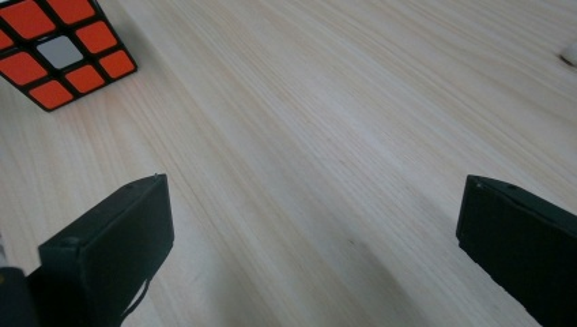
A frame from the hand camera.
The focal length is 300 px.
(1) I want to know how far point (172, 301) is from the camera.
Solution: Roughly 12 cm.
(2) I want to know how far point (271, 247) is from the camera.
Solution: Roughly 13 cm.
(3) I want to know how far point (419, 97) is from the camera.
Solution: Roughly 16 cm.
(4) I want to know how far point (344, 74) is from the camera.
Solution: Roughly 18 cm.
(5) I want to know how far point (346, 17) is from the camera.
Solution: Roughly 20 cm.
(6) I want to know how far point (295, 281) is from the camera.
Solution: Roughly 12 cm.
